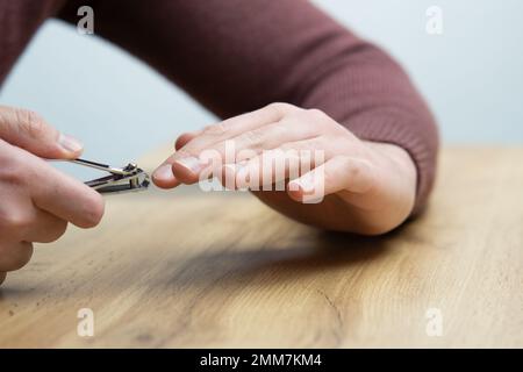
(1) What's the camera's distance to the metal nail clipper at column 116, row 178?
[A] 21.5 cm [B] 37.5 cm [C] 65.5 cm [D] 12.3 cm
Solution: [C] 65.5 cm
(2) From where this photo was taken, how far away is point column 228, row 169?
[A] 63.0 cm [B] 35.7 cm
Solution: [A] 63.0 cm
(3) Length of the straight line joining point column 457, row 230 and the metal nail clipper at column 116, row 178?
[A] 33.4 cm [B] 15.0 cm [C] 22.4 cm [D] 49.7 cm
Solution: [C] 22.4 cm
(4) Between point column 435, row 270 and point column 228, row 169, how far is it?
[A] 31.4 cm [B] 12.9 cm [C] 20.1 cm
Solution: [B] 12.9 cm
